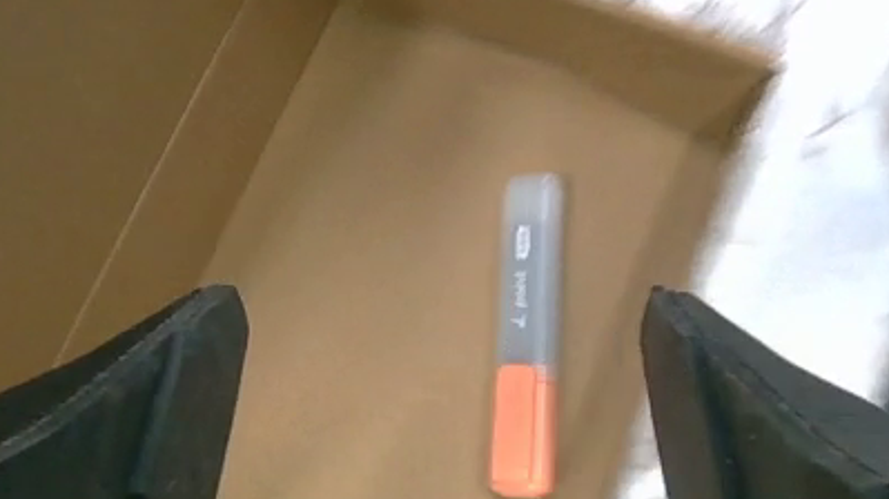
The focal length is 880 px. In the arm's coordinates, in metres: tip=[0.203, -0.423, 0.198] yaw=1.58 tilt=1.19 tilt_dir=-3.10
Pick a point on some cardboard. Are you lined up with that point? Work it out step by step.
Cardboard: pixel (125, 38)
Where the gripper would land if lowered vertically: (502, 405)
Offset right in the picture: about -0.106 m
Offset up in the picture: about 0.098 m
Picture right, in the arm's axes = (cos(yaw), sin(yaw)) = (cos(1.58), sin(1.58)) = (-0.009, 1.000)
Picture up, in the arm's axes = (-sin(yaw), cos(yaw)) = (-1.000, -0.009)
Move = offset right * picture right + offset up * picture up = -0.106 * (-0.009, 1.000) + 0.098 * (-1.000, -0.009) = (-0.097, -0.107) m
New position = tip + move = (0.203, -0.423) + (-0.097, -0.107) = (0.106, -0.530) m
Length of the move = sqrt((-0.097)^2 + (-0.107)^2) = 0.144 m
Lined up (within 0.02 m)? 0.144 >= 0.02, so no
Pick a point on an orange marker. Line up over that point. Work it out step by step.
Orange marker: pixel (522, 446)
Where the gripper would land if lowered vertically: (502, 405)
Offset right in the picture: about 0.007 m
Offset up in the picture: about -0.015 m
Picture right, in the arm's axes = (cos(yaw), sin(yaw)) = (cos(1.58), sin(1.58)) = (-0.009, 1.000)
Picture up, in the arm's axes = (-sin(yaw), cos(yaw)) = (-1.000, -0.009)
Move = offset right * picture right + offset up * picture up = 0.007 * (-0.009, 1.000) + (-0.015) * (-1.000, -0.009) = (0.015, 0.007) m
New position = tip + move = (0.203, -0.423) + (0.015, 0.007) = (0.218, -0.416) m
Length of the move = sqrt(0.015^2 + 0.007^2) = 0.017 m
Lined up already (within 0.02 m)? 0.017 < 0.02, so yes
